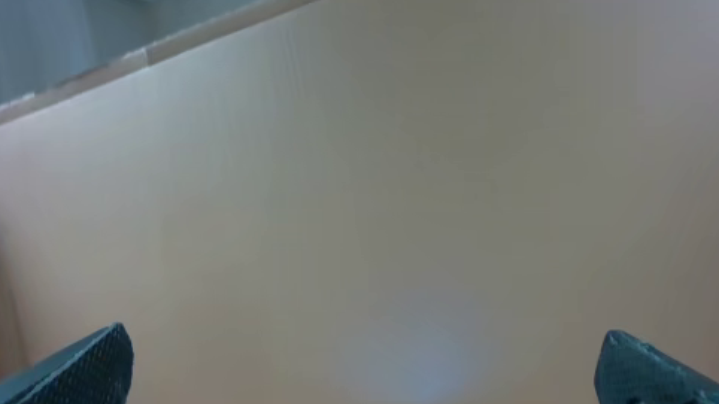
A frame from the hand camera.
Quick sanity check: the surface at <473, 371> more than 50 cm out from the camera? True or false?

true

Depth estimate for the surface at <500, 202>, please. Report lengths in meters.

0.636 m

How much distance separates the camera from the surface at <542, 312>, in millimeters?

633 mm

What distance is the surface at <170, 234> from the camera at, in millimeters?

830 mm

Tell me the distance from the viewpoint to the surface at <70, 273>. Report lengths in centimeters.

92.4 cm

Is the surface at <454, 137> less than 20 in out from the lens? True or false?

false

